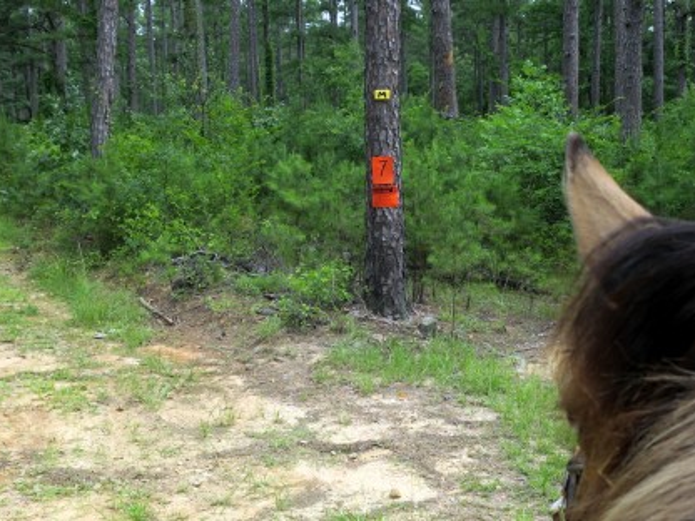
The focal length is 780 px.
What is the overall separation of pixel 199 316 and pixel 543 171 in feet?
13.6

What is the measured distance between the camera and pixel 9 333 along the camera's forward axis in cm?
641

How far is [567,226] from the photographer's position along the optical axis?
794cm

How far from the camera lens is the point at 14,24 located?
83.7 feet

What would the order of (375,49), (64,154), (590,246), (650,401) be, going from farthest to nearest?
(64,154)
(375,49)
(590,246)
(650,401)

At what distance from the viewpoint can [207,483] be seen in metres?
3.86

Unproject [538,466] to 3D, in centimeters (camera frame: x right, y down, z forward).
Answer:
(97, 105, 391)

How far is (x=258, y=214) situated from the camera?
881cm

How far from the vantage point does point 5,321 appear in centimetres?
674

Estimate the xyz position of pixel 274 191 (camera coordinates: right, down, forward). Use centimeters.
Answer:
(-78, -74, 838)

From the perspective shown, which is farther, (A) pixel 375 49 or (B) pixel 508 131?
(B) pixel 508 131

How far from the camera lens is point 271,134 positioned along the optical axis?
1101 centimetres

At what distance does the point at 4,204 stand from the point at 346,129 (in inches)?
236

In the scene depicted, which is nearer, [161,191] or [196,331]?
[196,331]

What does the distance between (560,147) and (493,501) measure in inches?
235

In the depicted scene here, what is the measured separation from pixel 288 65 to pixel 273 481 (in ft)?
96.4

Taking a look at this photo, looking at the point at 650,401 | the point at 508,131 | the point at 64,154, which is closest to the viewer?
the point at 650,401

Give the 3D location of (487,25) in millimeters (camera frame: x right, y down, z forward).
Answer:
(6811, -11444, 37572)

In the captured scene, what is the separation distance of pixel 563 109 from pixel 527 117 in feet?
5.06

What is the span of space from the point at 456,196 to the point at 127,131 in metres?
7.49

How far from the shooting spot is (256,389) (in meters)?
5.17

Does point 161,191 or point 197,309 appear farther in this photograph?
point 161,191

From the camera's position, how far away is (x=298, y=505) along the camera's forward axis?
3584mm
